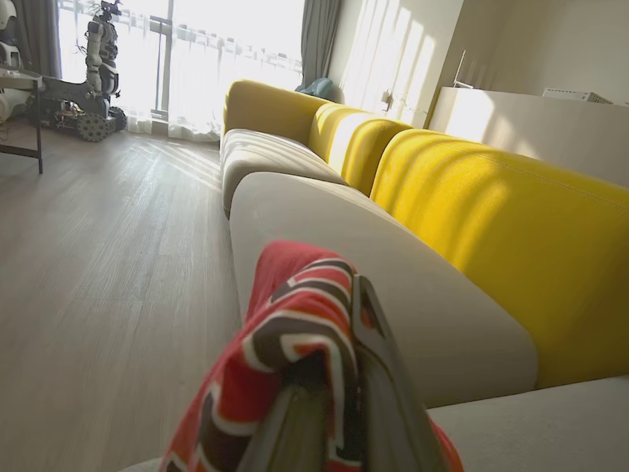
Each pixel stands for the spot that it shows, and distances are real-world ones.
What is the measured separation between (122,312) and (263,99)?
1965 millimetres

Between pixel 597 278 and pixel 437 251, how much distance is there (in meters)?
0.460

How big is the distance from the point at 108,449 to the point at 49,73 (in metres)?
3.224

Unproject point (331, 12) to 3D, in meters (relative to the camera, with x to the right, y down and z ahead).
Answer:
(0.170, -2.179, 3.324)

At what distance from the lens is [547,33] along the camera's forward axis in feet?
5.015

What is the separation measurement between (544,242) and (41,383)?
1179 mm

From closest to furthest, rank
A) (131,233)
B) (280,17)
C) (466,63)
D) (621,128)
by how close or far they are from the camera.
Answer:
(621,128) < (131,233) < (466,63) < (280,17)

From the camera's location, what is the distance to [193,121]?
3471 millimetres

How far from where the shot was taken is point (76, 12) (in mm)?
2861

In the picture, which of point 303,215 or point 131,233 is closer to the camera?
point 303,215

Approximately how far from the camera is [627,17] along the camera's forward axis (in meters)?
1.198

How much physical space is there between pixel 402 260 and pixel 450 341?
282 mm

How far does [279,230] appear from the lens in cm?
91.4

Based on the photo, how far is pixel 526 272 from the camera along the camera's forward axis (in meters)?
0.789

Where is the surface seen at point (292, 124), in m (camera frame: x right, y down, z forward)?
(-0.160, -0.846, 2.631)

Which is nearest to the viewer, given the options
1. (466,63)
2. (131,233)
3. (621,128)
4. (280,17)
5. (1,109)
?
(621,128)

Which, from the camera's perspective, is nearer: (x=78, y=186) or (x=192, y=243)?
(x=192, y=243)

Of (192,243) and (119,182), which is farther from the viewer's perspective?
(119,182)

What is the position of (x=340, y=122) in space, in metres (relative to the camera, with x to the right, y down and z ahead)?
(0.160, -0.677, 2.057)

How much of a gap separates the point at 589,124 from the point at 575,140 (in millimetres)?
61

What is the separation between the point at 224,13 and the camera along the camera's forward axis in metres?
3.197

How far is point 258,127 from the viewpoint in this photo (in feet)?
8.645

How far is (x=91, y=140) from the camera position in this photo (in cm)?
271.3
